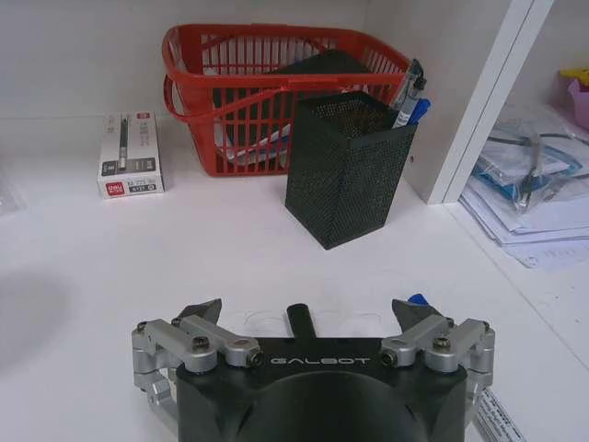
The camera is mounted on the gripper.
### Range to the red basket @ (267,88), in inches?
The red basket @ (267,88) sits about 12in away.

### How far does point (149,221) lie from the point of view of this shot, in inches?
Looks like 13in.

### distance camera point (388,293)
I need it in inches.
It's about 11in away.

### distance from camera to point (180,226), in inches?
Estimated at 13in.

